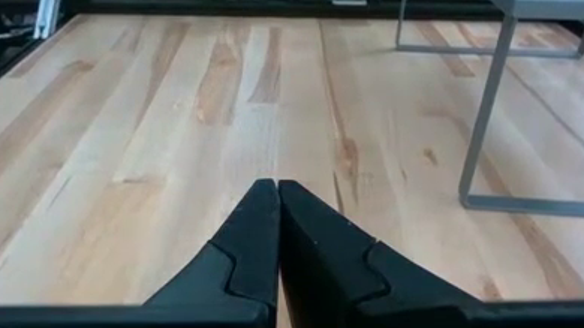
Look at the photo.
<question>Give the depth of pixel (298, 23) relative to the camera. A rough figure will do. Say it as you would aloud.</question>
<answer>Seventy-one centimetres.</answer>
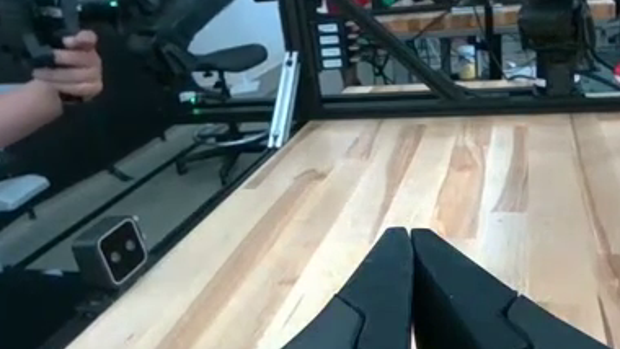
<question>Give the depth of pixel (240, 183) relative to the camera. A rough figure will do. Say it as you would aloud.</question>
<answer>Sixty-five centimetres.</answer>
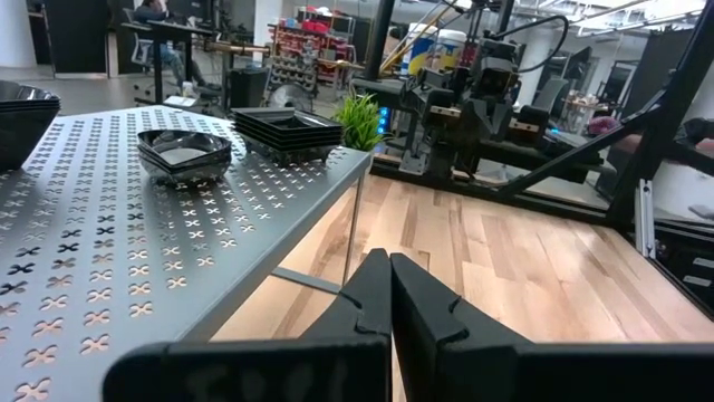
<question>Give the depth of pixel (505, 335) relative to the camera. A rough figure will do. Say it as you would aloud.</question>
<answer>Six centimetres.</answer>
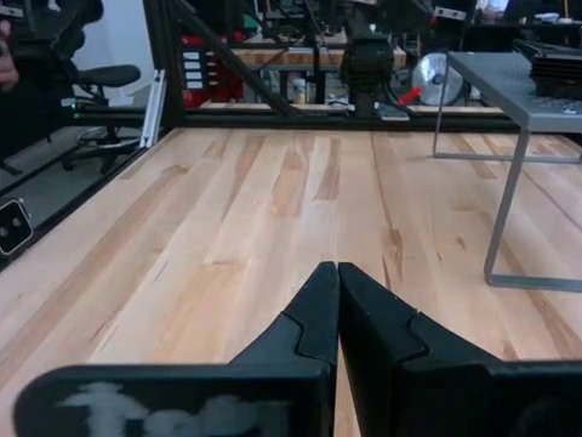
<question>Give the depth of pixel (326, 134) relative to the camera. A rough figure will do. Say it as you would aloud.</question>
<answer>Seventy-two centimetres.</answer>
